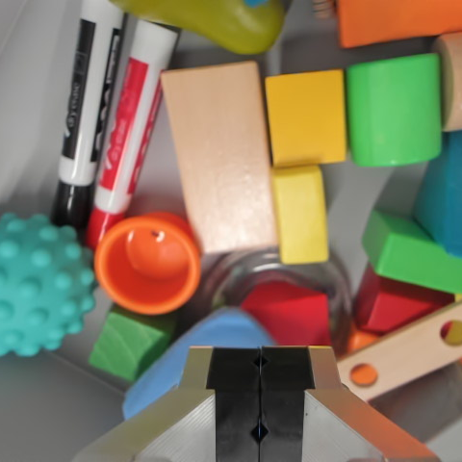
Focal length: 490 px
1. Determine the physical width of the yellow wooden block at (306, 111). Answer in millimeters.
Approx. 34 mm.
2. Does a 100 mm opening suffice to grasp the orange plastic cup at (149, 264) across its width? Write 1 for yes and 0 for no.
1
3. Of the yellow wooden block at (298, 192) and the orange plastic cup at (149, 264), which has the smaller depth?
The yellow wooden block.
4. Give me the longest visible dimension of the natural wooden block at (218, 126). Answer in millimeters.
Approx. 89 mm.
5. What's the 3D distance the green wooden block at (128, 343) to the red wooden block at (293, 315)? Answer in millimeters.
Approx. 84 mm.
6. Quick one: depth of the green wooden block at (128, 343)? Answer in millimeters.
Approx. 246 mm.
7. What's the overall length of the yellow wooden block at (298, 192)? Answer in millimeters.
Approx. 45 mm.
